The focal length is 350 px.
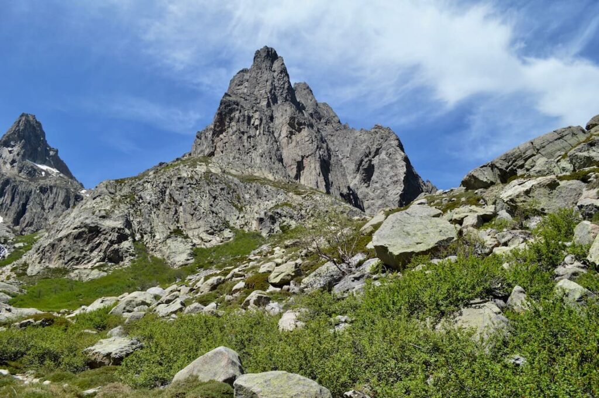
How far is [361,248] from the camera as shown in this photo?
35.5 m

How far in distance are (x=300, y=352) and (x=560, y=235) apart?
1479 centimetres

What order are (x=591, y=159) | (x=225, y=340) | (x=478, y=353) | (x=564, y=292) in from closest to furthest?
1. (x=478, y=353)
2. (x=564, y=292)
3. (x=225, y=340)
4. (x=591, y=159)

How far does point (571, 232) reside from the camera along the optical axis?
18.2 m

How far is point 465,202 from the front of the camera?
42688 millimetres

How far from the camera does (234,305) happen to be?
31781 mm

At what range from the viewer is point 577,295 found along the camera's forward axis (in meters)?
10.6

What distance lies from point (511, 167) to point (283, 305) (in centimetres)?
3895

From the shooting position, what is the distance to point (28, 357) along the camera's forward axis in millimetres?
22734

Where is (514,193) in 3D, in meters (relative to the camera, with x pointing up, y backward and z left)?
(0.44, -29.34, -18.07)

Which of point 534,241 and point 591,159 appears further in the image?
point 591,159

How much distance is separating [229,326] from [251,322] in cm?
144

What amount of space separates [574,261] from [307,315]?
489 inches

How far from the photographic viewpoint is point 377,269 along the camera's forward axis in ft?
80.8

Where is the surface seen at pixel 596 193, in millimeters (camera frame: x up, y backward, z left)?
(386, -23062, -19613)

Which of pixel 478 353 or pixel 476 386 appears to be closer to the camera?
pixel 476 386

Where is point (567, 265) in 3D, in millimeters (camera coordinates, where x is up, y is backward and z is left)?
(-2731, -14422, -11056)

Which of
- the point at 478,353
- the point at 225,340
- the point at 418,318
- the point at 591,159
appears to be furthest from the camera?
the point at 591,159

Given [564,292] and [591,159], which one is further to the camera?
[591,159]

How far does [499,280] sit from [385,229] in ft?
39.8

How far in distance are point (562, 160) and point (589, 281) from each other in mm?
34314

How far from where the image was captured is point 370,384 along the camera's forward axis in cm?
948

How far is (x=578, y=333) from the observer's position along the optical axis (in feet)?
27.0
